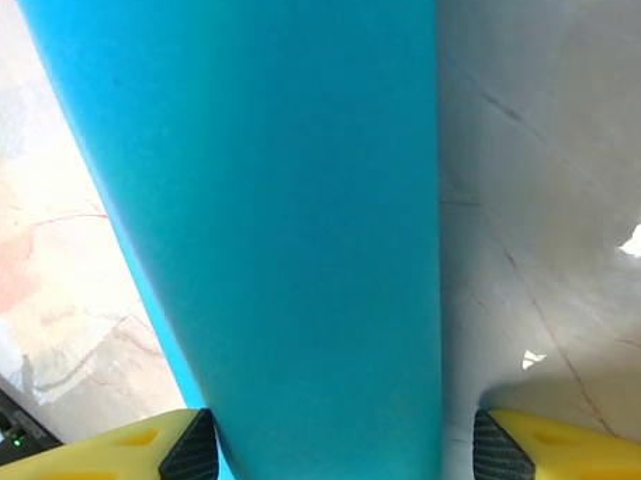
Query: what is distance of point 40,108 to the camera
[A] 28.5 cm
[B] 13.9 cm
Result: B
Query: how far away is point 609,463 from the camera in this shot
[A] 3.5 cm
[B] 6.9 cm
[C] 1.7 cm
[D] 13.7 cm
Result: B
Query: Is point 24,277 further away from the camera than point 305,350?
[A] Yes
[B] No
Result: A
Query: How far does point 624,468 sit from point 609,463? In centimetres, please.
Result: 0.2 cm
Query: From where this photo was taken, how far away is point 627,449?
[A] 7.2 cm
[B] 2.5 cm
[C] 4.2 cm
[D] 12.2 cm
Result: A
